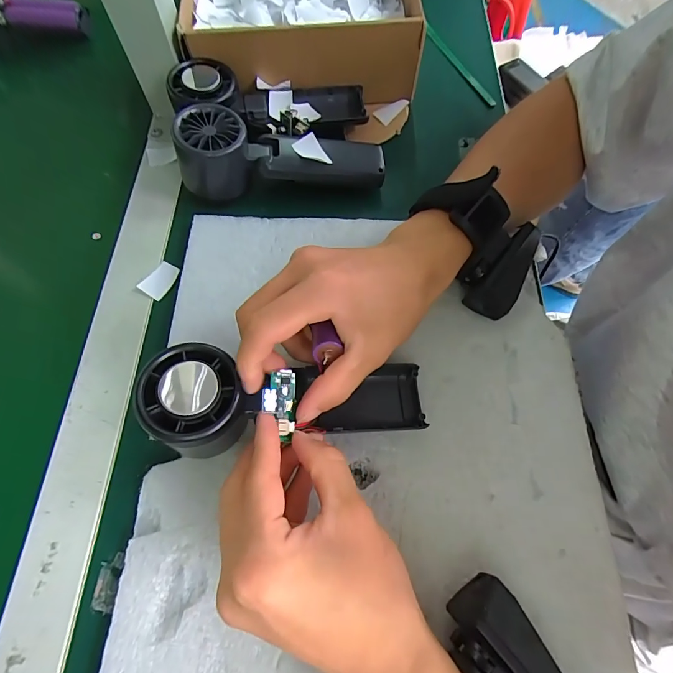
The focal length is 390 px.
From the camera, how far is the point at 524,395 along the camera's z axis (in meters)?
0.262

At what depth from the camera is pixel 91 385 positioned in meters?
0.270

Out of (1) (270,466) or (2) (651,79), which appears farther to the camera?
(2) (651,79)

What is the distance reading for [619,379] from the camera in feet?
0.842

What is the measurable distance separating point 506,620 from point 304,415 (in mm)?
140

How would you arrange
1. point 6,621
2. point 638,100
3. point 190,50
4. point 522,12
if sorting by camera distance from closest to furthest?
1. point 6,621
2. point 638,100
3. point 190,50
4. point 522,12

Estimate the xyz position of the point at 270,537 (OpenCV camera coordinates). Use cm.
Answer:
(-2.7, 8.1, 15.7)

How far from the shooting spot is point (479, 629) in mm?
183

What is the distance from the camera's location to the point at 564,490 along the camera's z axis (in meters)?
0.238

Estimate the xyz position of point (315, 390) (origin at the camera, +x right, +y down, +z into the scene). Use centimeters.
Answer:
(-1.2, 2.9, 21.2)

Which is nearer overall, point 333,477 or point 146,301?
point 333,477

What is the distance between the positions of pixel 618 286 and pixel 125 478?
1.278 ft

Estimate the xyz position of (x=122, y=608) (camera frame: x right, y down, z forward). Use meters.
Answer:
(-0.117, 0.148, 0.212)

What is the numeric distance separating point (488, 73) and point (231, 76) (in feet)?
0.837

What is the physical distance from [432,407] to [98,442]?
22.2cm

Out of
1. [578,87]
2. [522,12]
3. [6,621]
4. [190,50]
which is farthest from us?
[522,12]

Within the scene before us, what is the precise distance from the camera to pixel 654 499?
0.822ft

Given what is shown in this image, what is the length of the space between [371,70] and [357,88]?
1.8 centimetres

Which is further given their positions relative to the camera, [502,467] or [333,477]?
[502,467]

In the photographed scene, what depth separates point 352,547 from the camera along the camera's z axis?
16.8 centimetres

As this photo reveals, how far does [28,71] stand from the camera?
1.428 ft

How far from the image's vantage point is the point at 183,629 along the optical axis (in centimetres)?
21.1

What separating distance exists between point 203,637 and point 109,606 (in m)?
0.060
